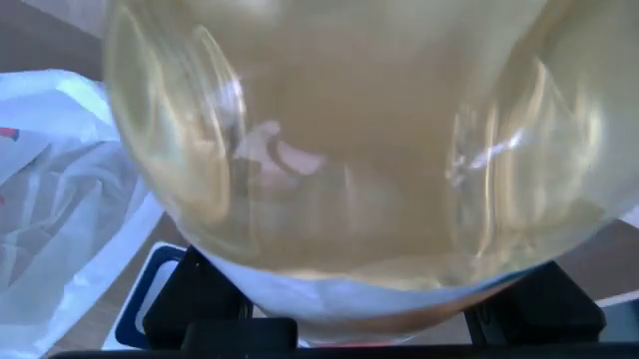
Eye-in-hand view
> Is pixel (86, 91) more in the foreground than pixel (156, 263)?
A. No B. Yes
A
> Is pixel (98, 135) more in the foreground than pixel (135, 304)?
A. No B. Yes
A
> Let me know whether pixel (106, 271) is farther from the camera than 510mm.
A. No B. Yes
A
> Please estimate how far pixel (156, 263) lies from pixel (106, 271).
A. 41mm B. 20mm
A
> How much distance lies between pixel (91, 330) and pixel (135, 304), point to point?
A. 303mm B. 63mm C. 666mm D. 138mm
B
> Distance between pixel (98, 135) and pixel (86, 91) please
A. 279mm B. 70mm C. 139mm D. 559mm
B
